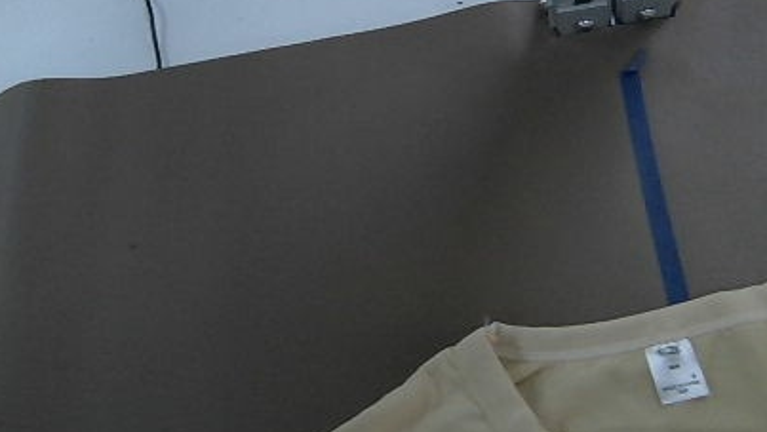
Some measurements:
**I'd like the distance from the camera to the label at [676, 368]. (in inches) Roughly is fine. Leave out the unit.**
15

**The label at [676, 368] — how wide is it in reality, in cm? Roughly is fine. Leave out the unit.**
2

